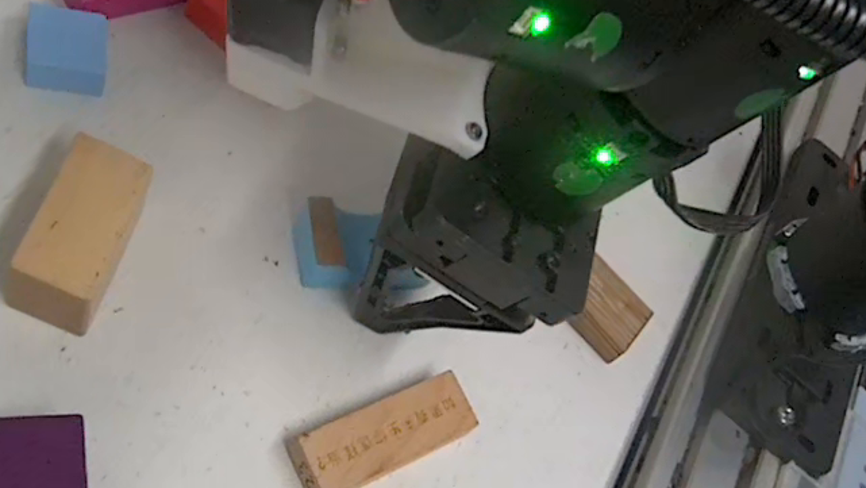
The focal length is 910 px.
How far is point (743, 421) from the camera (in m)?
0.436
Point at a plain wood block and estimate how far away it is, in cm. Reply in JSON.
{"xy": [62, 268], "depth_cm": 31.4}
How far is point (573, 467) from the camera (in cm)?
39.5
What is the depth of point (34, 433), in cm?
28.8
